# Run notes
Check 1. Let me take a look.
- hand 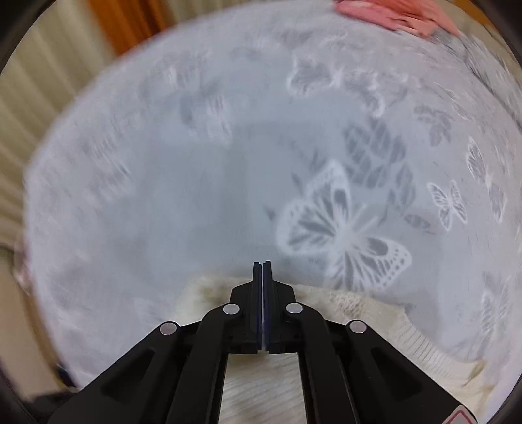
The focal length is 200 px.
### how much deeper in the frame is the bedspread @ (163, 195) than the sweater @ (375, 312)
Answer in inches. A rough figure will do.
2

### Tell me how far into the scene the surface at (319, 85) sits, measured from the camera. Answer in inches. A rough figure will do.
8

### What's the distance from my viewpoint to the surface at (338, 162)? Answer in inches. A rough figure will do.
6

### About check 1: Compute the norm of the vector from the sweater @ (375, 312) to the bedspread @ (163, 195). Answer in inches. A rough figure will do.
7

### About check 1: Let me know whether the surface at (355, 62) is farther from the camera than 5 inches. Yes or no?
yes

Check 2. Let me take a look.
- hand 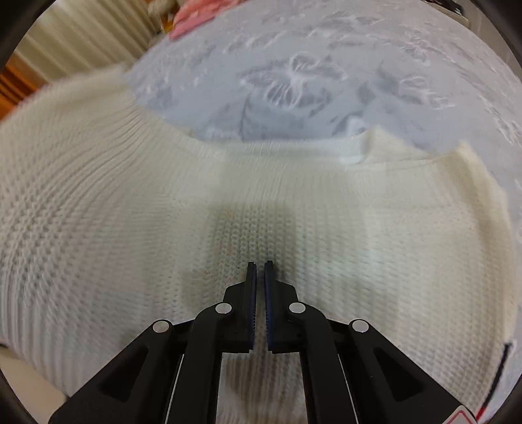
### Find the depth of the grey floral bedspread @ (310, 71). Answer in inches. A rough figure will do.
8

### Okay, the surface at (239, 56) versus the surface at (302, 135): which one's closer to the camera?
surface at (302, 135)

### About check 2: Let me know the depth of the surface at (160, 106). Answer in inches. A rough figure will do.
12

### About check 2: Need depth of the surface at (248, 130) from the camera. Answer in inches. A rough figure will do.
8

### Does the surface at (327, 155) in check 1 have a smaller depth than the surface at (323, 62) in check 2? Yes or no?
yes

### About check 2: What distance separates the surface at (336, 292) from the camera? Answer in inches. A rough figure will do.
5

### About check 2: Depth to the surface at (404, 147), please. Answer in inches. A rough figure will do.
5

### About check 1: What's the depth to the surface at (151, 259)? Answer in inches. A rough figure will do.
6

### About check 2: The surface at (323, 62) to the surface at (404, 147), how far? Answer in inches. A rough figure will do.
7

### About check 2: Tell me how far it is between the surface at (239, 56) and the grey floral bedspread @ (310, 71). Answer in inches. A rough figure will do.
7

